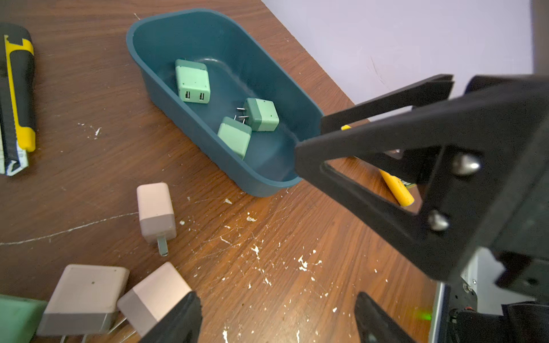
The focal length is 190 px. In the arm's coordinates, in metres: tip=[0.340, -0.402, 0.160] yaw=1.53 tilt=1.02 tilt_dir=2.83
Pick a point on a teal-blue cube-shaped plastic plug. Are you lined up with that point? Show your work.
Teal-blue cube-shaped plastic plug: pixel (191, 72)
Spot straight below the gripper: (223, 296)
Offset right in the picture ≈ -0.081 m
Offset up in the picture ≈ 0.250 m
Picture right, in the arm's axes = (cos(yaw), sin(yaw)) = (cos(1.53), sin(1.53)) = (0.041, 0.999)
Picture up, in the arm's axes = (-sin(yaw), cos(yaw)) = (-0.999, 0.041)
Move = offset right * picture right + offset up * picture up = -0.081 * (0.041, 0.999) + 0.250 * (-0.999, 0.041) = (-0.253, -0.071) m
Target = tip + move = (0.340, -0.402) + (-0.253, -0.071) = (0.087, -0.473) m
Distance to move = sqrt((-0.253)^2 + (-0.071)^2) = 0.263 m
Lined up (within 0.02 m)? 0.263 >= 0.02, so no
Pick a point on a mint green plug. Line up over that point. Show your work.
Mint green plug: pixel (262, 120)
Spot straight below the gripper: (223, 296)
Offset right in the picture ≈ 0.023 m
Offset up in the picture ≈ 0.213 m
Picture right, in the arm's axes = (cos(yaw), sin(yaw)) = (cos(1.53), sin(1.53)) = (0.041, 0.999)
Picture up, in the arm's axes = (-sin(yaw), cos(yaw)) = (-0.999, 0.041)
Move = offset right * picture right + offset up * picture up = 0.023 * (0.041, 0.999) + 0.213 * (-0.999, 0.041) = (-0.212, 0.032) m
Target = tip + move = (0.340, -0.402) + (-0.212, 0.032) = (0.128, -0.370) m
Distance to move = sqrt((-0.212)^2 + 0.032^2) = 0.214 m
Lined up already (within 0.02 m)? 0.214 >= 0.02, so no
